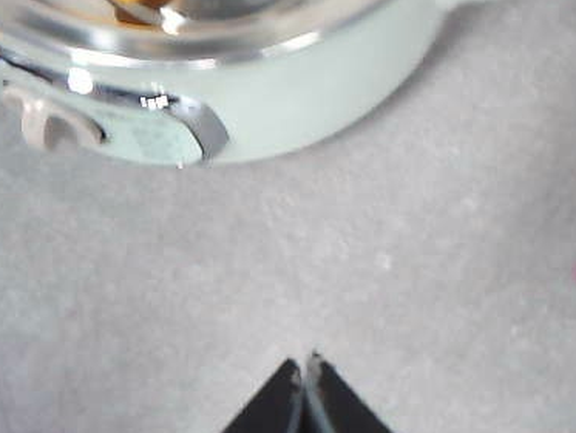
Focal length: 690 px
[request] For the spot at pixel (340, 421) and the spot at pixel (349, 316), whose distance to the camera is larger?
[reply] the spot at pixel (349, 316)
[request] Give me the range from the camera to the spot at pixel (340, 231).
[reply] 13.9 inches
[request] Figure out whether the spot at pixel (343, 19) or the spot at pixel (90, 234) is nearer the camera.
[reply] the spot at pixel (343, 19)
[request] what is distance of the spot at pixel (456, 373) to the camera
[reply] 13.4 inches
